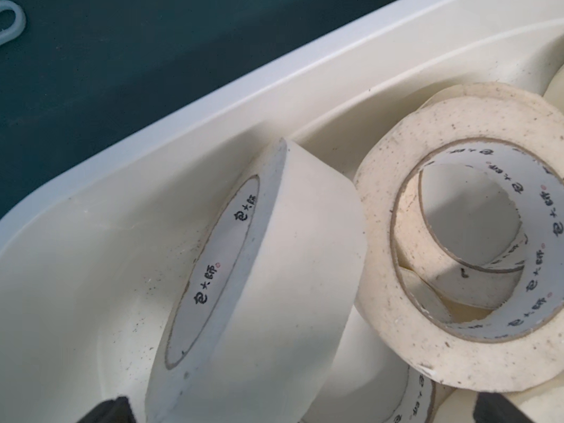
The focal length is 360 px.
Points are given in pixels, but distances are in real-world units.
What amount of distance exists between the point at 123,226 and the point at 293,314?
0.348 feet

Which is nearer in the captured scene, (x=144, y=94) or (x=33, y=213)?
(x=33, y=213)

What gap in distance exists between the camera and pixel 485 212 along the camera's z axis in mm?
214

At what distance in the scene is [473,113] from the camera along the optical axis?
146 millimetres

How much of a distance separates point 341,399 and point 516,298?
4.25 inches

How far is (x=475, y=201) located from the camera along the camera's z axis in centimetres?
21.5

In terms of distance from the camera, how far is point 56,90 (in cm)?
23.9

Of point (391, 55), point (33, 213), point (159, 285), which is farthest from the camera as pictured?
point (159, 285)

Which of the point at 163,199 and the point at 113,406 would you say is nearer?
the point at 113,406

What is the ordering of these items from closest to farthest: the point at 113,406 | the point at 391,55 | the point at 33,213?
1. the point at 113,406
2. the point at 33,213
3. the point at 391,55

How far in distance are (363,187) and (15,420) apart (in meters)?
0.163

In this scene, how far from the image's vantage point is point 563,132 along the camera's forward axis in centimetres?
14.3

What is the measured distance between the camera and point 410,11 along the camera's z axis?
0.144 metres

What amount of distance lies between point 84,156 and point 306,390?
0.646 ft

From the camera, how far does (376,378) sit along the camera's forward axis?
20.9cm

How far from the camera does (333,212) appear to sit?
4.94 inches

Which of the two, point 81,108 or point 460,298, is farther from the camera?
point 81,108

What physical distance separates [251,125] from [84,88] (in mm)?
143

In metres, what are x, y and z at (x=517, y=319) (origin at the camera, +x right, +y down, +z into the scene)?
(0.104, 0.044, 0.153)

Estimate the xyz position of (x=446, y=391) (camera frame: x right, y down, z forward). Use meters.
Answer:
(0.083, 0.083, 0.177)

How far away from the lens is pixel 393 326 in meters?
0.143

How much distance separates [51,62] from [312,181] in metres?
0.216

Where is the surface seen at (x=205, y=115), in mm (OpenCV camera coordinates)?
(-31, -37, 145)
